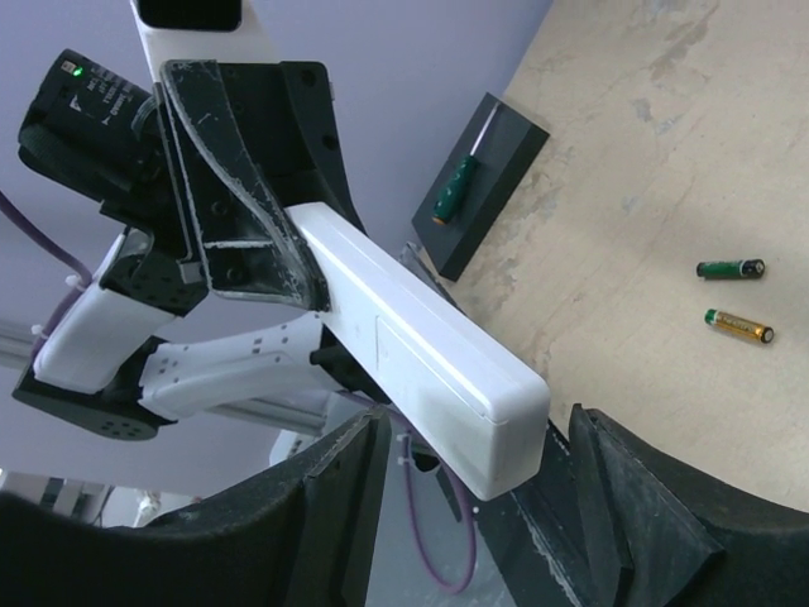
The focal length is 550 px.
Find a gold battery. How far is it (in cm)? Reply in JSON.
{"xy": [741, 326], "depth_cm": 32.5}
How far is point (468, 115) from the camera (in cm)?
73.8
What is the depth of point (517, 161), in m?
0.595
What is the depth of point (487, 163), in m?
0.629
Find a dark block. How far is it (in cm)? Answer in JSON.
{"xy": [498, 157], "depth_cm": 61.4}
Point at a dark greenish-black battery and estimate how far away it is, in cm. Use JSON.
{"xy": [729, 268], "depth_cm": 34.5}
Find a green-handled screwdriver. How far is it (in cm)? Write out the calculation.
Pixel: (459, 183)
Endpoints: (437, 223), (498, 102)
Apparent size = √((498 − 437)² + (223 − 102)²) = 136 px
True size ≈ 16.5 cm
Distance from the camera = focal length × true size / apparent size = 550 × 16.5 / 136 = 66.7 cm
